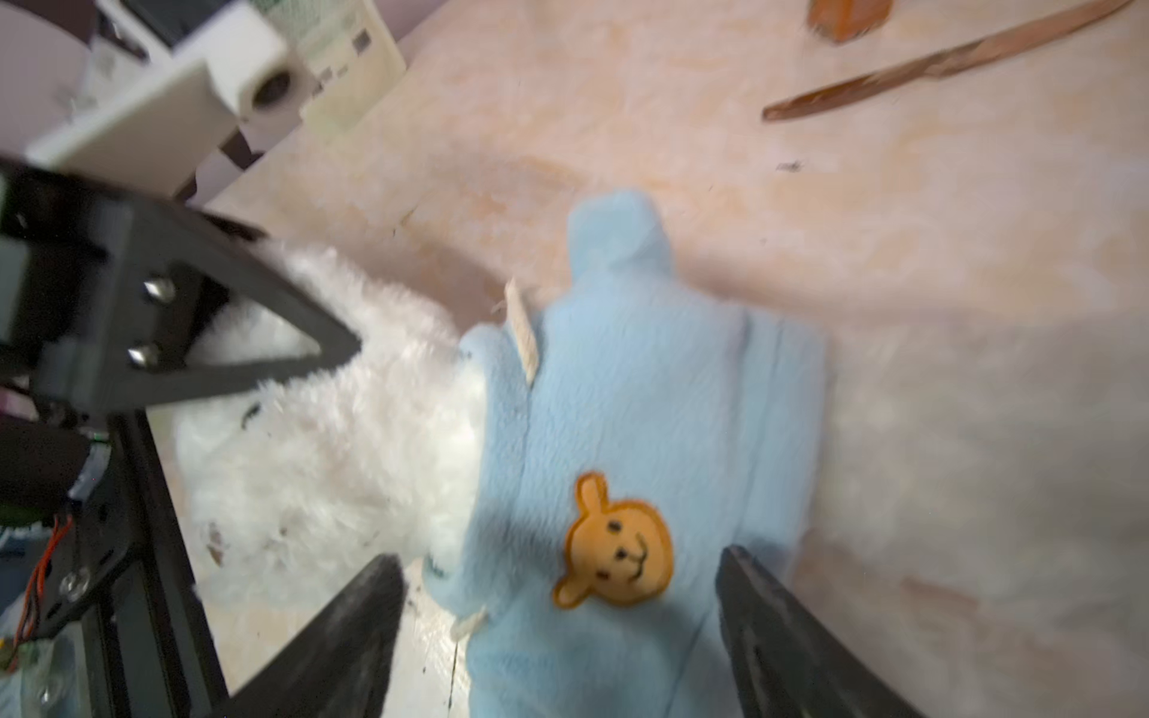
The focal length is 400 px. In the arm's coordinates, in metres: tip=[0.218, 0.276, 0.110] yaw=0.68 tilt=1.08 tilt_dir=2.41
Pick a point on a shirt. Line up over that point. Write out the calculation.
Shirt: pixel (641, 404)
Going straight down, the gripper lands at: (578, 580)
Offset right in the picture: about 0.025 m
Offset up in the picture: about 0.042 m
Picture right, in the arm's axes = (cos(yaw), sin(yaw)) = (cos(0.68), sin(0.68)) = (0.778, 0.629)
Picture up, in the arm's axes = (-sin(yaw), cos(yaw)) = (-0.629, 0.778)
Move = offset right * picture right + offset up * picture up = 0.025 * (0.778, 0.629) + 0.042 * (-0.629, 0.778) = (-0.007, 0.048) m
Target = tip + move = (0.218, 0.276) + (-0.007, 0.048) = (0.211, 0.324) m
Distance to move = sqrt((-0.007)^2 + 0.048^2) = 0.049 m
Lined up before the move (within 0.02 m)? 0.049 >= 0.02, so no
